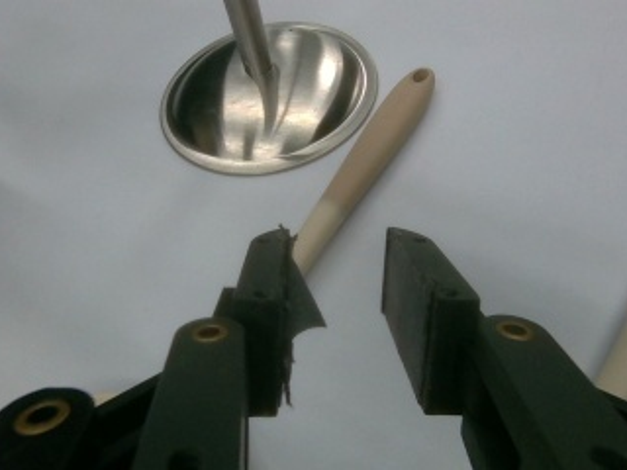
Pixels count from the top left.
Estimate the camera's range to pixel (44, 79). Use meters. 0.33 m.
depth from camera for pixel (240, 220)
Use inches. 9 in.
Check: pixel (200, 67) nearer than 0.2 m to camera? No.
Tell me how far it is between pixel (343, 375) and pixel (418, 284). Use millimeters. 121 mm.
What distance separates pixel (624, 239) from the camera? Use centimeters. 21 cm.
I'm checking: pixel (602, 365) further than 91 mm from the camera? Yes.
